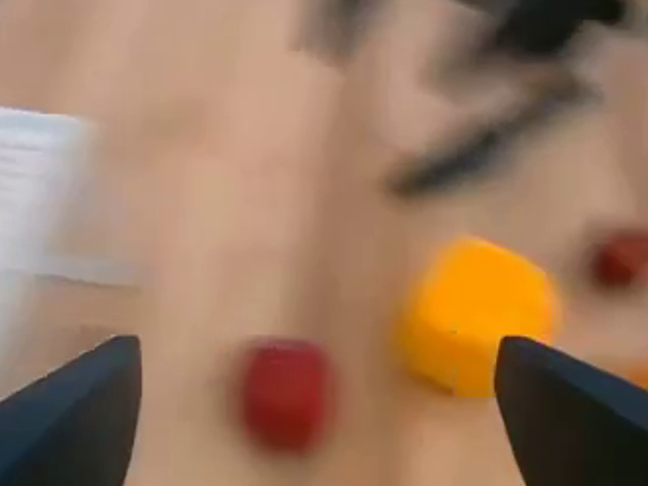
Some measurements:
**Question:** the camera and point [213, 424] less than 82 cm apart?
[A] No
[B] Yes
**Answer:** B

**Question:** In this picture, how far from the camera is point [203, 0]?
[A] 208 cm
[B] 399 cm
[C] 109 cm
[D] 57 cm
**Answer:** D

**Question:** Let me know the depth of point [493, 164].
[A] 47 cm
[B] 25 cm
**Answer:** A

